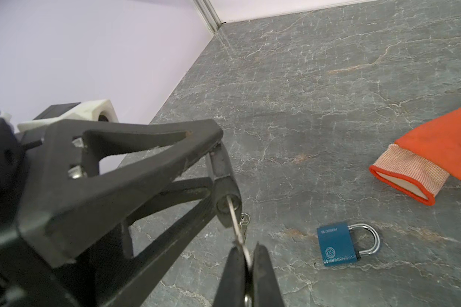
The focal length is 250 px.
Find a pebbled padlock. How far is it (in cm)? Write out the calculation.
Location: (339, 252)
Edges: (319, 247), (379, 236)
Size in the image = sqrt((379 - 319)**2 + (247 - 236)**2) = 61 px
True size ~ 6.2 cm
Distance from the camera = focal length * true size / size in the image = 250 * 6.2 / 61 = 25.4 cm
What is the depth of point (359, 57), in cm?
43.7
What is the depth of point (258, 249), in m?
0.084
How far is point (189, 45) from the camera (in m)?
0.755
